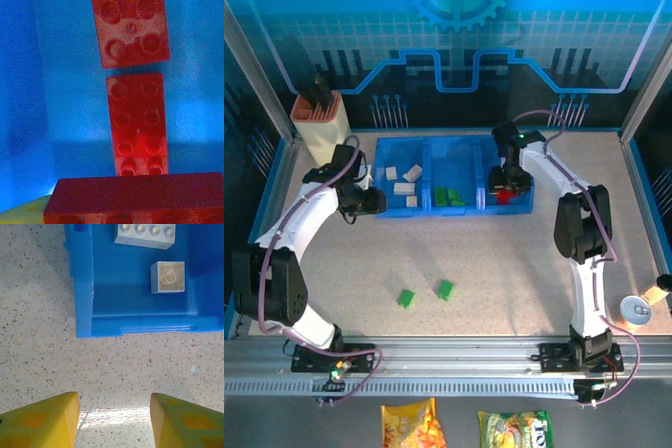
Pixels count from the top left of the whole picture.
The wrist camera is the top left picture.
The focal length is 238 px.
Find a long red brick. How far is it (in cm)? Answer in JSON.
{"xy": [137, 122], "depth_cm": 13.2}
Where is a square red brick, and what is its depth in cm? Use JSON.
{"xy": [130, 28], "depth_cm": 10.8}
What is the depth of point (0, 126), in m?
0.110
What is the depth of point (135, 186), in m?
0.087
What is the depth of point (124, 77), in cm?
12.7
